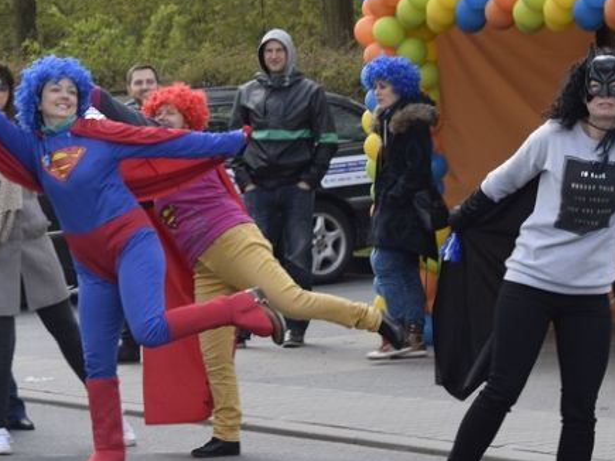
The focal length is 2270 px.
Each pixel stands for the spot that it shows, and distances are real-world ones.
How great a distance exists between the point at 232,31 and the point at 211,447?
32.1 m

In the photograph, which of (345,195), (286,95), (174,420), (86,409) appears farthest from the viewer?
(345,195)

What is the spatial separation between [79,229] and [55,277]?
1.69m

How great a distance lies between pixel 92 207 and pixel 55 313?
1.88 meters

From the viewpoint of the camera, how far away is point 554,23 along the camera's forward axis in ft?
42.2

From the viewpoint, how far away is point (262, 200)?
48.0 ft

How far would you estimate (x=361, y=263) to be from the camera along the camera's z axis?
1951 cm

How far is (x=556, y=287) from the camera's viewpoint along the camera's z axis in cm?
770

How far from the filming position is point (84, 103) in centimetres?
927

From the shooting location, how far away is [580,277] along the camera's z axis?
7695 millimetres

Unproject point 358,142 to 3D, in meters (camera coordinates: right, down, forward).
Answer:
(0.41, -0.72, 18.55)

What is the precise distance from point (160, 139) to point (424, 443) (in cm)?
206

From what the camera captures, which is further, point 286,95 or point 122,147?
point 286,95

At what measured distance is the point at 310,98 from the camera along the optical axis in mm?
14529

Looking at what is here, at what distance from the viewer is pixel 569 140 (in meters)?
7.82

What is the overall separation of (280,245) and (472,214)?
659 centimetres

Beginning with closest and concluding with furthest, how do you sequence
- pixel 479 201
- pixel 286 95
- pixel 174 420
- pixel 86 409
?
pixel 479 201
pixel 174 420
pixel 86 409
pixel 286 95

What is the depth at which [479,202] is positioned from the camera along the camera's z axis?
318 inches

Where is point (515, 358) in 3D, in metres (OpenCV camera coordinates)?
(0.71, 0.43, 7.76)

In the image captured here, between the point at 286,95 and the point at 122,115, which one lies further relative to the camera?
the point at 286,95

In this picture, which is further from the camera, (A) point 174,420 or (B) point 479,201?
(A) point 174,420

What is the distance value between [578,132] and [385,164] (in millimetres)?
5781

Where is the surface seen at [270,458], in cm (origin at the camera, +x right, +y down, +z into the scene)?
(-16, 102, 1019)
